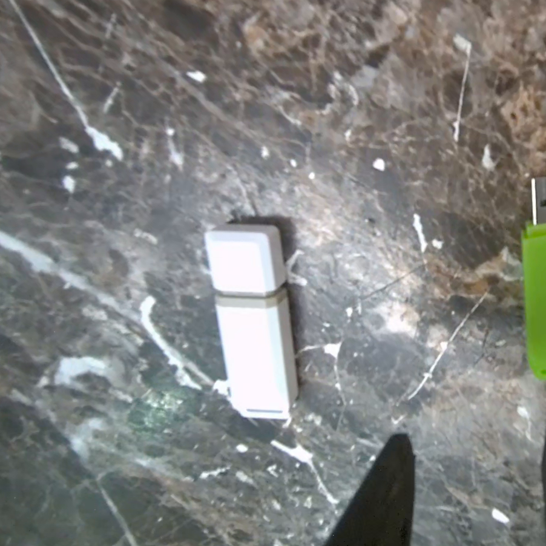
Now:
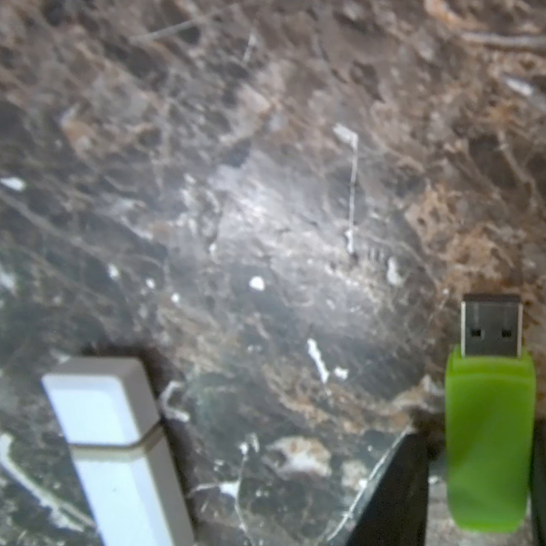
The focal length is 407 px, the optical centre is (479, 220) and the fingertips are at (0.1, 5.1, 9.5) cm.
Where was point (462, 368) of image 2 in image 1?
[534, 233]
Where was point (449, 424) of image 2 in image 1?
[525, 280]
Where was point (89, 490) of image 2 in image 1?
[224, 336]
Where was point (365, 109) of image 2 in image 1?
[479, 24]
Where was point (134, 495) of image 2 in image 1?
[266, 338]
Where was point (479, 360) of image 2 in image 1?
out of view
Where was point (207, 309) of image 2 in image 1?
[336, 186]
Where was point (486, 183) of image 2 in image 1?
out of view
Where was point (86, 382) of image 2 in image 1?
[242, 236]
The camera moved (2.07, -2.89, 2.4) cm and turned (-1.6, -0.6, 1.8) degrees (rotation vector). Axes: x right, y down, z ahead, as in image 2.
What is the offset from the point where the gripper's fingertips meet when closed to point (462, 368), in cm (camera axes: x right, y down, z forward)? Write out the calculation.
In image 1: (534, 233)
Lens distortion: small
With the camera's turn undone = (534, 233) rotated by (1.6, 0.6, -1.8) degrees = (539, 220)
Disparity in y = 220 - 368 = -148 px
Pixels from centre = 220 - 220 = 0 px
Depth = (focal length * move down - pixels from centre * move ahead) / disparity = (407 * (-2.89) - 0 * 2.4) / (-148) = (-1176.23 - 0) / (-148) = -1176.23 / (-148) = 7.9 cm
Right of the camera: about -0.3 cm
Down from the camera: about 2.7 cm
From the fingertips = (right, down, depth) - fingertips = (-0.3, 2.7, 7.9) - (0.1, 5.1, 9.5) = (-0.4, -2.4, -1.6) cm
Between the fingers? no
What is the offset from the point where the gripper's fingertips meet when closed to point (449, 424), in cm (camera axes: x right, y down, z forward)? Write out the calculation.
In image 1: (525, 280)
Lens distortion: small
With the camera's turn undone = (525, 280) rotated by (1.6, 0.6, -1.8) degrees = (531, 267)
Disparity in y = 267 - 424 = -157 px
Pixels from centre = 267 - 220 = 47 px
Depth = (focal length * move down - pixels from centre * move ahead) / disparity = (407 * (-2.89) - 47 * 2.4) / (-157) = (-1176.23 - 112.8) / (-157) = -1289.03 / (-157) = 8.2 cm
Right of the camera: about -0.6 cm
Down from the camera: about 3.8 cm
From the fingertips = (right, down, depth) - fingertips = (-0.6, 3.8, 8.2) - (0.1, 5.1, 9.5) = (-0.7, -1.3, -1.3) cm
Between the fingers? maybe
